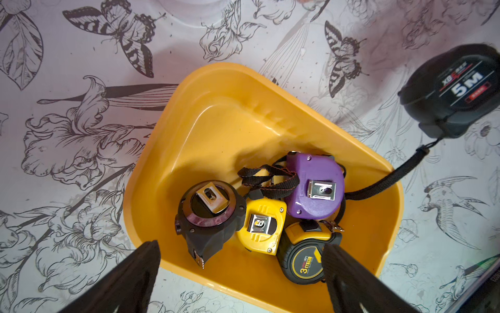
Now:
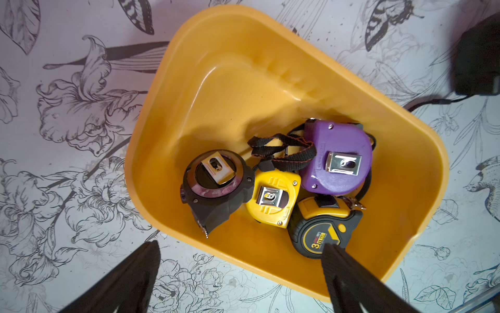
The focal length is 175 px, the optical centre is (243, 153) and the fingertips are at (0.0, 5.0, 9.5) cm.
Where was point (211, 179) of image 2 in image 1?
[206, 209]
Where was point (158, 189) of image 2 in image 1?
[152, 221]
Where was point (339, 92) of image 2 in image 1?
[313, 130]
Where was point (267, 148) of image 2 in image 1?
[256, 177]
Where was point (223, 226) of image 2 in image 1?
[216, 257]
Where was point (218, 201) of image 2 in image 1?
[214, 230]
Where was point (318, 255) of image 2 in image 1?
[307, 280]
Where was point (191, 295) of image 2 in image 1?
out of view
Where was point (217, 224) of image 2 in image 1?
[212, 253]
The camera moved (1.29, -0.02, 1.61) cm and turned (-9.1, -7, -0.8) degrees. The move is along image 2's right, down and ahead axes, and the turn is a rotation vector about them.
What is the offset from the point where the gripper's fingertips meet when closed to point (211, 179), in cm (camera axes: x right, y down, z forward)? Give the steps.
In image 1: (206, 209)
Lens distortion: small
Without the rotation = (206, 209) rotated by (9.1, 7, 0.8) degrees = (228, 179)
Parallax in x = 228 - 211 = 17 px
Pixels from centre = 228 - 243 = -15 px
Depth = (focal length · move right - pixels from centre · move ahead) / parallax = (175 · 1.29 - (-15) · 1.61) / 17 = (225.75 - (-24.15)) / 17 = 249.9 / 17 = 14.7 cm
Right of the camera ≈ -2.7 cm
Down from the camera ≈ 2.0 cm
Offset = (right, down, depth) - fingertips = (-2.7, 2.0, 14.7) - (0.0, 5.0, 9.5) = (-2.7, -3.0, 5.2) cm
Would the fingertips close on that exact spot? no
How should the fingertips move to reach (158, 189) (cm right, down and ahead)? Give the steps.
In image 1: (152, 221)
Lens distortion: small
Without the rotation = (152, 221) rotated by (9.1, 7, 0.8) degrees = (180, 187)
Parallax in x = 180 - 158 = 22 px
Pixels from centre = 180 - 243 = -63 px
Depth = (focal length · move right - pixels from centre · move ahead) / parallax = (175 · 1.29 - (-63) · 1.61) / 22 = (225.75 - (-101.43)) / 22 = 327.18 / 22 = 14.9 cm
Right of the camera ≈ -7.2 cm
Down from the camera ≈ 2.9 cm
Offset = (right, down, depth) - fingertips = (-7.2, 2.9, 14.9) - (0.0, 5.0, 9.5) = (-7.2, -2.1, 5.4) cm
Would the fingertips close on that exact spot? no
